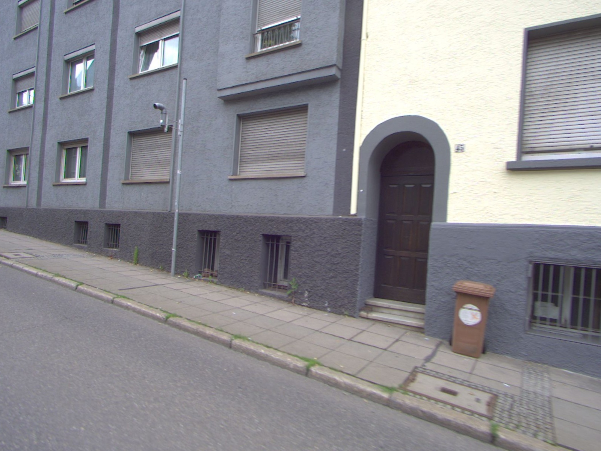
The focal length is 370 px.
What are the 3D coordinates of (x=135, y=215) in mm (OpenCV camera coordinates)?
(-4139, -240, 9335)

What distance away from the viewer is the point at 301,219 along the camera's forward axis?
6729 millimetres

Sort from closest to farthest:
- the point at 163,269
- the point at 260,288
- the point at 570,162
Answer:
the point at 570,162, the point at 260,288, the point at 163,269

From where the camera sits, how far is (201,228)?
8092 mm

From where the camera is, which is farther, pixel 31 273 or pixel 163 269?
pixel 163 269

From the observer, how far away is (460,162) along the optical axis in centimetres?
547

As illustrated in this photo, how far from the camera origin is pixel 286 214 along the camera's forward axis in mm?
7026

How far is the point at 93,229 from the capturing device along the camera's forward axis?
10304 millimetres

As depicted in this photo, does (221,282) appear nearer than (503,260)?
No

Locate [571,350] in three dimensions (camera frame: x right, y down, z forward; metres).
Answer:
(3.37, 1.49, 4.54)

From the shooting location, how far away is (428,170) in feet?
20.3

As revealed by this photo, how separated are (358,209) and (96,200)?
26.0 feet

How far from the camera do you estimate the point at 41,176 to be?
12187 mm

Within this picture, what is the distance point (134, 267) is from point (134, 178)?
2.39 metres

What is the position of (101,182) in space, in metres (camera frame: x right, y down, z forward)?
(-5.47, -1.15, 10.30)

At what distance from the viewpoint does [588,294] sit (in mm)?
5040

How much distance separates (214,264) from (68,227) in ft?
17.9

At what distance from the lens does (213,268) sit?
8.61 m

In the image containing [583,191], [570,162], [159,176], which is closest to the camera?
[583,191]

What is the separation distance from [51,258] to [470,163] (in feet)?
30.4

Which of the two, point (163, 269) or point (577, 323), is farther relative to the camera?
point (163, 269)

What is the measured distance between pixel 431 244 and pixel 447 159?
4.06ft

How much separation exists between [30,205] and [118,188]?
4.92 m
